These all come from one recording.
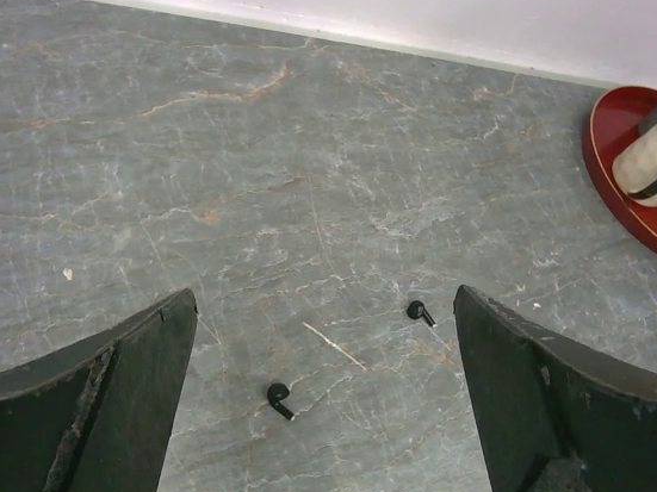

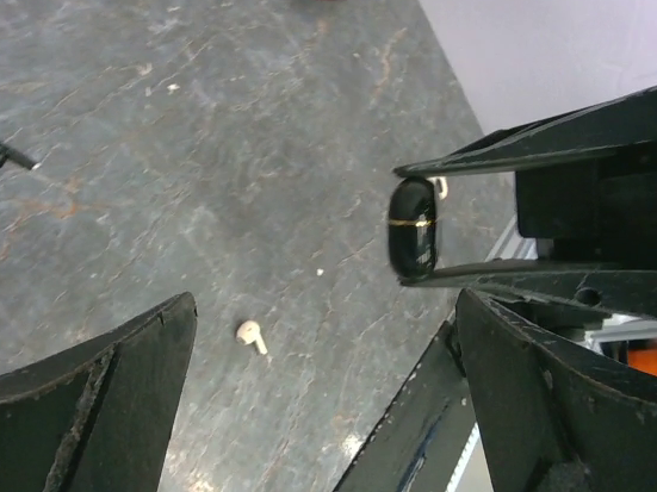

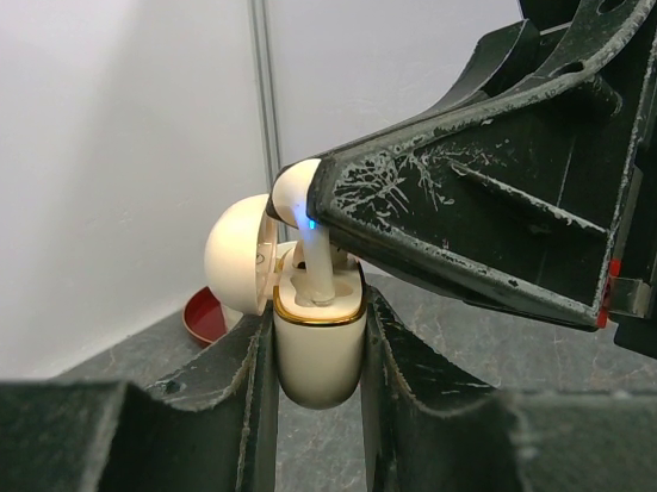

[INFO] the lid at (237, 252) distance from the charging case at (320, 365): 3.4 centimeters.
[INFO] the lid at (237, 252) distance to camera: 11.5 centimeters.
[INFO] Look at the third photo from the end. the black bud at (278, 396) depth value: 38.0 centimeters.
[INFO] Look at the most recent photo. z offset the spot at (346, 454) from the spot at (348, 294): 36.2 centimeters.
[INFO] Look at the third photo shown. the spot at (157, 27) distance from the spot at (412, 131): 77.5 centimeters.
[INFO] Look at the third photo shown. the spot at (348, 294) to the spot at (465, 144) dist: 4.7 centimeters.
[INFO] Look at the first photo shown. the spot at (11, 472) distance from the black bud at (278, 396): 32.8 centimeters.
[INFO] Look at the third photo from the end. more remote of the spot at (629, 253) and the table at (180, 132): The spot at (629, 253).
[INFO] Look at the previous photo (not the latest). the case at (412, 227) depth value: 19.5 centimeters.
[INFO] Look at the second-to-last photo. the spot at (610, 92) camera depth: 67.1 centimeters.
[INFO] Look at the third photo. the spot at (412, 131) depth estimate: 10.6 centimeters.
